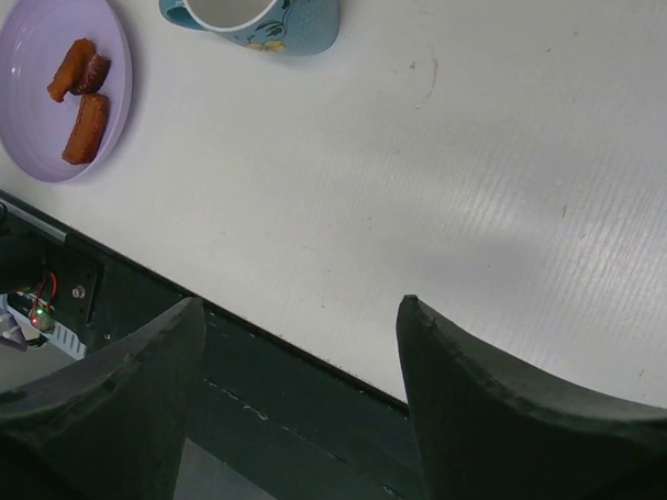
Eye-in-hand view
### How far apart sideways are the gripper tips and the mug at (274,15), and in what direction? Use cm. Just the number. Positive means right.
-1.7

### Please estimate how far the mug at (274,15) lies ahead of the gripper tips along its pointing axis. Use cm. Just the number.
19.5

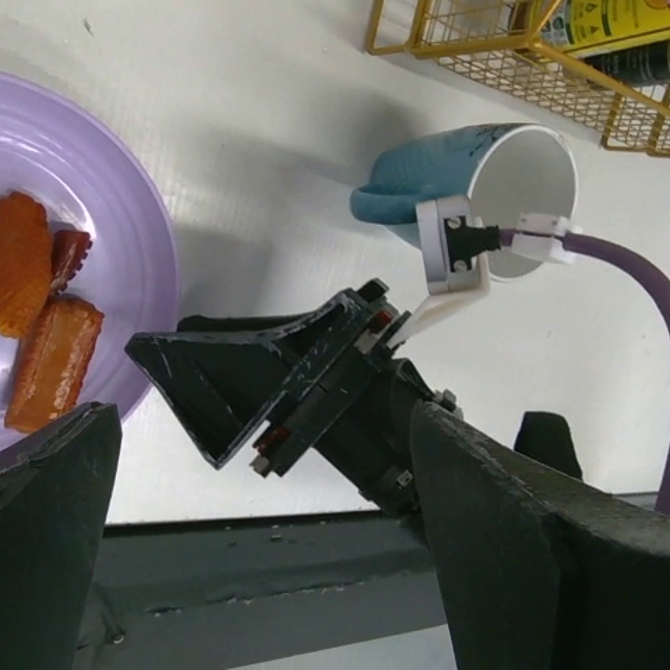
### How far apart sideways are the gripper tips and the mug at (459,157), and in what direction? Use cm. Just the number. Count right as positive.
9.9

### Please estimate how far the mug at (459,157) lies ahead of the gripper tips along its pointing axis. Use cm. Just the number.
19.3

